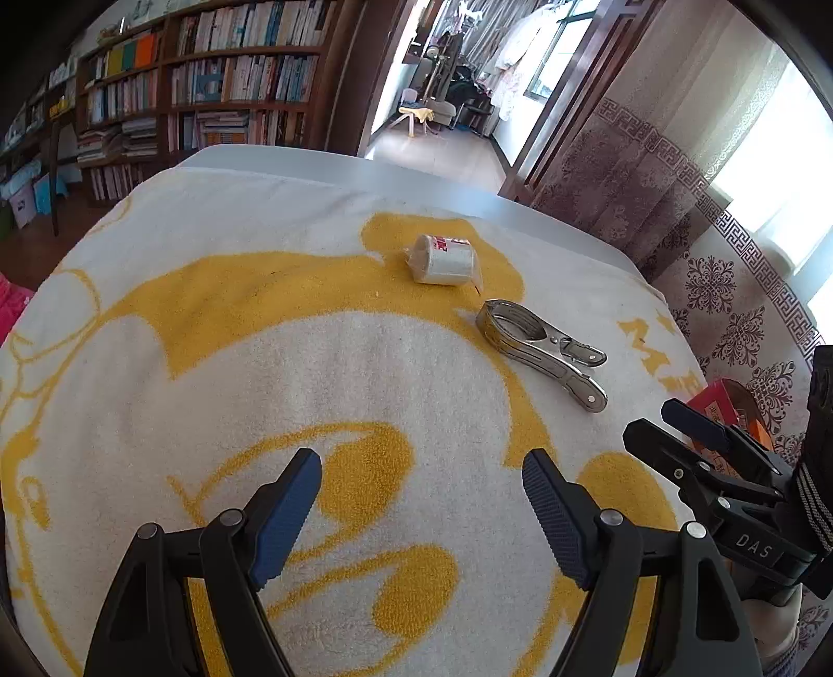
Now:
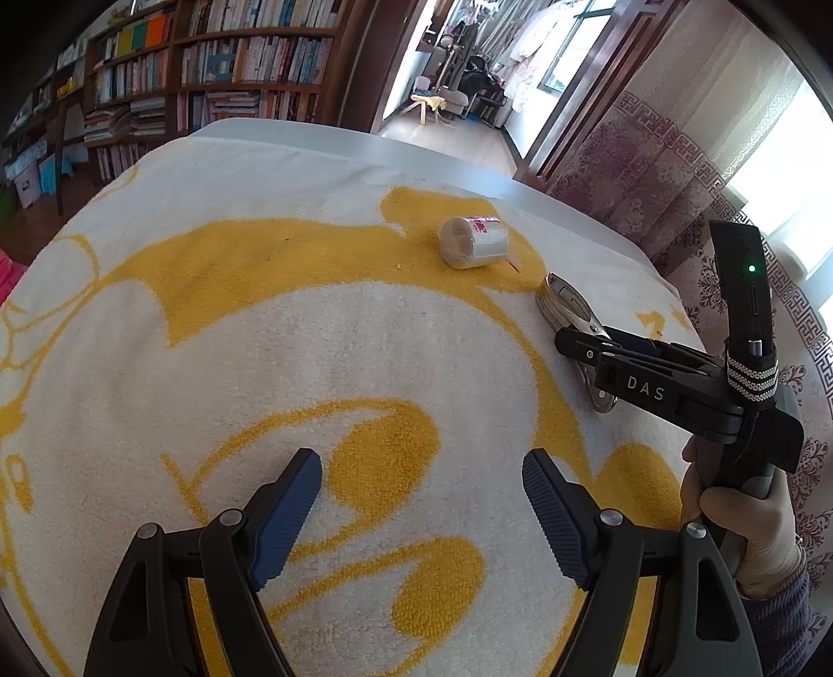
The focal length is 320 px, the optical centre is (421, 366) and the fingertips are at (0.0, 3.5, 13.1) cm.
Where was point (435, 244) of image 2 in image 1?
[412, 270]
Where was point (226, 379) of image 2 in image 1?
[222, 408]
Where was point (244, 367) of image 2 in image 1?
[238, 397]
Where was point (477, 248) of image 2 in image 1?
[432, 265]
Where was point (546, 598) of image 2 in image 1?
[520, 601]
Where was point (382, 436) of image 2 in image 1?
[362, 455]
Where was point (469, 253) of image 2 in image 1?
[425, 269]
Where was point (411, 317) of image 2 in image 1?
[388, 343]
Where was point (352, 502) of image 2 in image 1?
[336, 514]
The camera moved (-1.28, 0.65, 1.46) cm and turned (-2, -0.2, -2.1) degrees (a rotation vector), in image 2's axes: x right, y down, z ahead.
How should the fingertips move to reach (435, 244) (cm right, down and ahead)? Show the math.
Same point in image 1: (412, 270)
Lens distortion: too large to triangulate
Estimated depth ≈ 22.8 cm
Right of the camera ≈ 1.1 cm
Down from the camera ≈ -9.2 cm
From the fingertips = (right, down, depth) − fingertips = (1.1, -9.2, 22.8) − (0.0, 3.5, 13.1) = (1.1, -12.7, 9.7) cm
Between the fingers? no
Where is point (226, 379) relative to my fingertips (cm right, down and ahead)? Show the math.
Same point in image 1: (222, 408)
Lens distortion: too large to triangulate
Estimated depth ≈ 12.3 cm
Right of the camera ≈ -8.6 cm
Down from the camera ≈ 0.6 cm
From the fingertips = (right, down, depth) − fingertips = (-8.6, 0.6, 12.3) − (0.0, 3.5, 13.1) = (-8.6, -2.9, -0.8) cm
Between the fingers? no
